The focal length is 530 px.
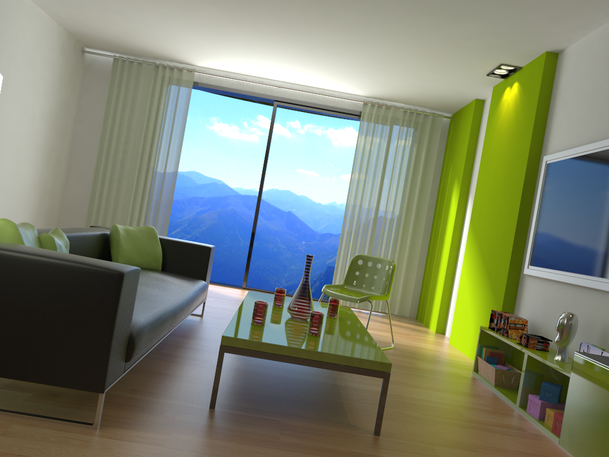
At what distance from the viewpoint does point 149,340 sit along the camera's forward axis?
251 centimetres

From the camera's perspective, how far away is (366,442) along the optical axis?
2375 mm

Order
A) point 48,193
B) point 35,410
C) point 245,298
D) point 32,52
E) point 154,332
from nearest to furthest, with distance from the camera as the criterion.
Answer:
point 35,410, point 154,332, point 245,298, point 32,52, point 48,193

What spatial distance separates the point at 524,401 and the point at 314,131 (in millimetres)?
10228

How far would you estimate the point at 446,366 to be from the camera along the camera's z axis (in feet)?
13.9

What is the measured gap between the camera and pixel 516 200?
4322mm

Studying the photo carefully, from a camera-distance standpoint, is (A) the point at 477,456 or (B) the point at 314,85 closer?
(A) the point at 477,456

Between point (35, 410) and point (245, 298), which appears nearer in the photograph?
point (35, 410)

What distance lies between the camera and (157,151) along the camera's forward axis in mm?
6528

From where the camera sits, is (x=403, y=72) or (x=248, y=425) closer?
(x=248, y=425)

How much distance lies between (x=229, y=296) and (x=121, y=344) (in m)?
3.82

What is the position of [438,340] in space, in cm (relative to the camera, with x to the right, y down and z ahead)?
(137, 115, 542)

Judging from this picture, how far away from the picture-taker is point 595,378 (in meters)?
2.08

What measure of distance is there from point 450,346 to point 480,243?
107 cm

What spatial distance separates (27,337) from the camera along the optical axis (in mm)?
2001

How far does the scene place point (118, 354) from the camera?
215 cm

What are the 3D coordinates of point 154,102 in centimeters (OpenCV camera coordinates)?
(-184, -154, 648)

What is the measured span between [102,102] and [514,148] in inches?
192

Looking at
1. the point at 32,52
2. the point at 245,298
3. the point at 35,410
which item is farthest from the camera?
the point at 32,52

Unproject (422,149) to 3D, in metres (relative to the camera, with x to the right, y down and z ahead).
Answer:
(1.48, -0.99, 6.62)

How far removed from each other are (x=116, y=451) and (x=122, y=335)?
0.45m

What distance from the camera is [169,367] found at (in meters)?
2.97

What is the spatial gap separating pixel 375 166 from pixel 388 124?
0.56 metres
